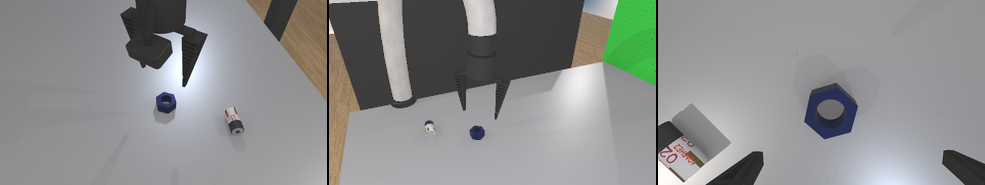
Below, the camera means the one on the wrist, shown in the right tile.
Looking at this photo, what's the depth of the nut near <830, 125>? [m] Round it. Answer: About 0.17 metres.
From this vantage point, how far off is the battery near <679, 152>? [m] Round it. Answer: Somewhere near 0.17 metres.
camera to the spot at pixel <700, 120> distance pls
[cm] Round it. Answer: Its depth is about 19 centimetres.
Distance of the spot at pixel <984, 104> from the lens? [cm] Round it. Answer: Close to 17 centimetres.
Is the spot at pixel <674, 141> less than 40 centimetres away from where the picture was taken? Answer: yes
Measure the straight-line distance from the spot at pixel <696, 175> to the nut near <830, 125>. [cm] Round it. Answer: Just about 15 centimetres.
